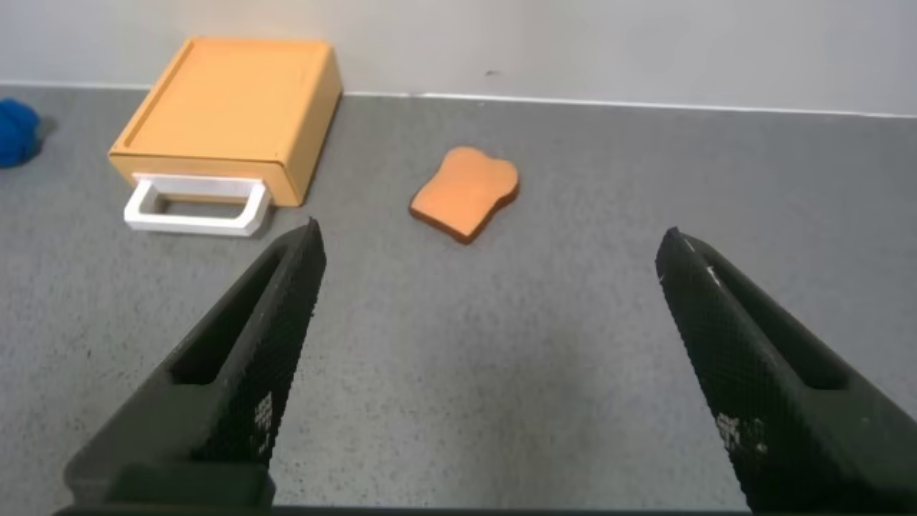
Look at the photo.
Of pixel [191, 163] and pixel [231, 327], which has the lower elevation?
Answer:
Of pixel [191, 163] and pixel [231, 327], pixel [191, 163] is lower.
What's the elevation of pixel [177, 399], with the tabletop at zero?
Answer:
Measured up from the tabletop, pixel [177, 399] is at 34.8 cm.
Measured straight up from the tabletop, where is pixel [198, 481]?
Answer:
Relative to the tabletop, the height of pixel [198, 481] is 35.3 cm.
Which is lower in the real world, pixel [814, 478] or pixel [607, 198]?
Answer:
The one that's lower is pixel [607, 198].
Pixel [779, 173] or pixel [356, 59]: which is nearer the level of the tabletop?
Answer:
The one that's lower is pixel [779, 173].
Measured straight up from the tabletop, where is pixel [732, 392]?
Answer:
Relative to the tabletop, the height of pixel [732, 392] is 32.9 cm.
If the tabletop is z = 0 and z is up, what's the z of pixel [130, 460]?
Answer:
Pixel [130, 460] is 35.3 cm above the tabletop.
